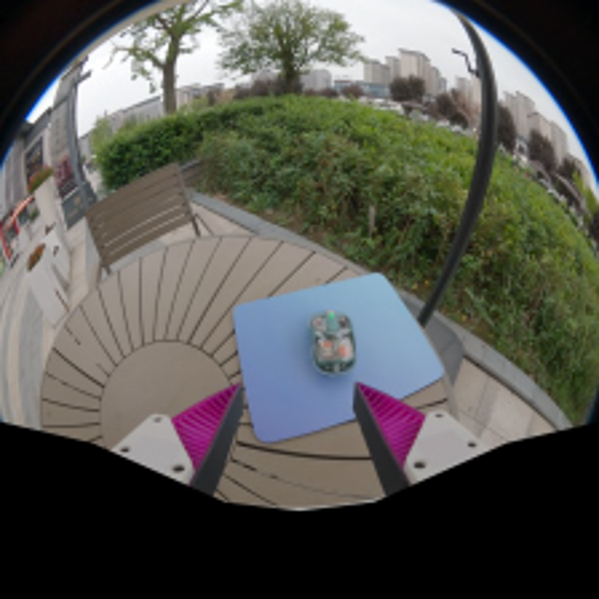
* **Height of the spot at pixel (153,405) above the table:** 0.0 cm
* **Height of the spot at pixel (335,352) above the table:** 3.2 cm
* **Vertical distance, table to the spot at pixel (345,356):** 3.1 cm
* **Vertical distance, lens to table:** 28.4 cm
